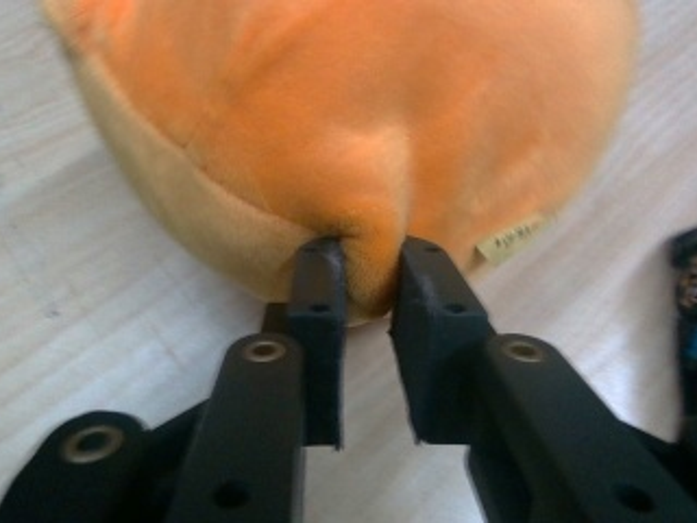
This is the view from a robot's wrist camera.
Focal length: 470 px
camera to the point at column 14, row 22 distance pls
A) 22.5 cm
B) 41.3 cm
A) 22.5 cm

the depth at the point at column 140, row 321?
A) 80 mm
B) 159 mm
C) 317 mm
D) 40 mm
B) 159 mm

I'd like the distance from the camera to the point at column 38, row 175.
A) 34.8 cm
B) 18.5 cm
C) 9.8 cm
B) 18.5 cm

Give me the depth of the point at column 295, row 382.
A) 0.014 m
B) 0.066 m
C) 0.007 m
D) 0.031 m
B) 0.066 m

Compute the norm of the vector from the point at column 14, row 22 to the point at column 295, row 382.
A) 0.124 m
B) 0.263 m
B) 0.263 m

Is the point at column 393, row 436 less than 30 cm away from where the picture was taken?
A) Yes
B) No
A) Yes

